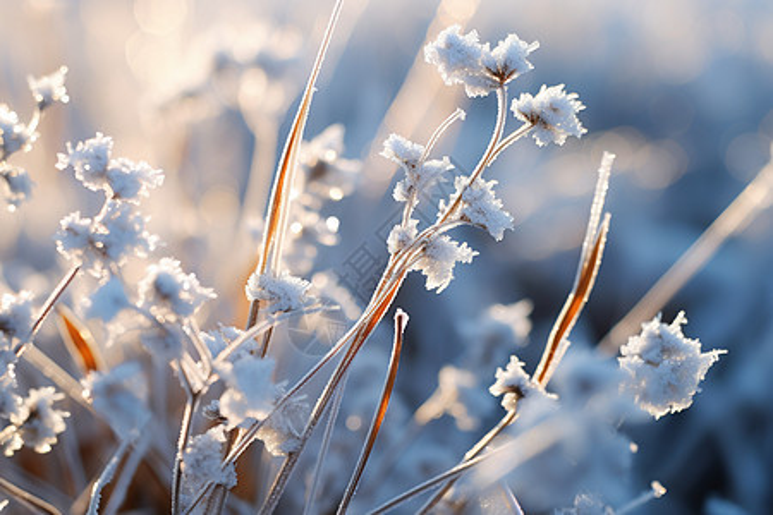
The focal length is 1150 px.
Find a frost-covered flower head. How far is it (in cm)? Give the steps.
Location: (478, 60)
Opposite edges: (425, 55), (531, 66)
Apparent span = √((531 - 425)² + (66 - 55)²) = 107 px
Physical span ≈ 1.5 cm
Depth = focal length × physical span / apparent span = 1150 × 1.5 / 107 = 16.1 cm
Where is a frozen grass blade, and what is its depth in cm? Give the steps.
Location: (581, 277)
Opposite edges: (545, 385), (614, 157)
Apparent span = √((614 - 545)² + (385 - 157)²) = 238 px
Physical span ≈ 3.8 cm
Depth = focal length × physical span / apparent span = 1150 × 3.8 / 238 = 18.4 cm
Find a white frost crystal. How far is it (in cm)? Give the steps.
Location: (665, 366)
Opposite edges: (657, 418), (681, 313)
Apparent span = √((681 - 657)² + (418 - 313)²) = 108 px
Physical span ≈ 1.5 cm
Depth = focal length × physical span / apparent span = 1150 × 1.5 / 108 = 16.0 cm
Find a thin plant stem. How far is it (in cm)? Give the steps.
Location: (48, 308)
Opposite edges: (16, 354), (76, 266)
Apparent span = √((76 - 16)² + (354 - 266)²) = 107 px
Physical span ≈ 1.6 cm
Depth = focal length × physical span / apparent span = 1150 × 1.6 / 107 = 17.2 cm
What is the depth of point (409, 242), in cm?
16.8
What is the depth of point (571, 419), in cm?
14.8
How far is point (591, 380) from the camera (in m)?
0.153
